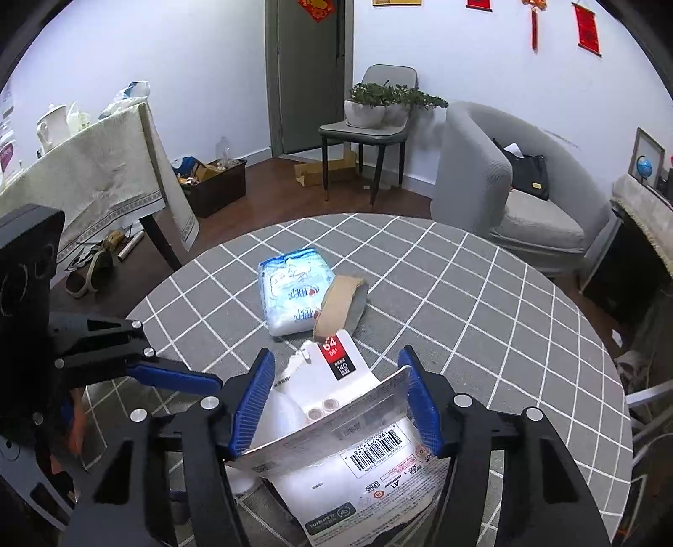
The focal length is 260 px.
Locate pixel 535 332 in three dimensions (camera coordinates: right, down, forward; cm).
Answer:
(17.4, 4.2, 17.3)

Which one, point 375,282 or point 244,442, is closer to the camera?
point 244,442

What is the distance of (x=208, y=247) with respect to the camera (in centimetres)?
114.0

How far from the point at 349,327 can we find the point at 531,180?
3.930ft

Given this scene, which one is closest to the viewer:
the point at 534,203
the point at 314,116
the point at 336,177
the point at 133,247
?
the point at 534,203

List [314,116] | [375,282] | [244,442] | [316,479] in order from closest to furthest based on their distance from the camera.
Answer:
[244,442] < [316,479] < [375,282] < [314,116]

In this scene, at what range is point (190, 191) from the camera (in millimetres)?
1233

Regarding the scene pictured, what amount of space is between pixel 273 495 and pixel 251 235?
0.790 ft

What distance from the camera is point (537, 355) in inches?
6.16

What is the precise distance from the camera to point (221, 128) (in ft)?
5.334

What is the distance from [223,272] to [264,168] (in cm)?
200.6

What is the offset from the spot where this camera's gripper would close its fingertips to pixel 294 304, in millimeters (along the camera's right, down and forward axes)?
(-28, -23, 42)

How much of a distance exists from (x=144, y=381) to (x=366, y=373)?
130 mm

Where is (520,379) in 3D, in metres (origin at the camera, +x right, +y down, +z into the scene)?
(0.136, 0.070, 0.145)

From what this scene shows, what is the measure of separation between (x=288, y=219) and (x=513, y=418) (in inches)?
52.32

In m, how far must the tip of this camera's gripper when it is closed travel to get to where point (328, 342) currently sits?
0.012

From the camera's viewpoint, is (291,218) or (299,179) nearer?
(291,218)

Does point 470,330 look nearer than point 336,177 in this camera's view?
Yes

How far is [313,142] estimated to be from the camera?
2323 mm

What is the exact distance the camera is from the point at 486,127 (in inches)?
34.50

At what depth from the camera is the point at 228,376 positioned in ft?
0.501

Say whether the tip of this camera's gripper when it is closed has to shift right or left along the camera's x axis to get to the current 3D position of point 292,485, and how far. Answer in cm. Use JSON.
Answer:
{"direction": "left", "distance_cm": 2.1}

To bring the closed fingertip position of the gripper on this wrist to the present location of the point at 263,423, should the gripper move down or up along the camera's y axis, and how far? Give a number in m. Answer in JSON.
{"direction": "down", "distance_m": 0.033}

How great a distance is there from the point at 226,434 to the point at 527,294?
266 millimetres

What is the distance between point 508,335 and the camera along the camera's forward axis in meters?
0.173

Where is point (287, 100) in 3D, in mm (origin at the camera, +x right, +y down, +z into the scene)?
(-435, -1661, 1883)

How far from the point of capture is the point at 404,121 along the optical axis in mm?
1176
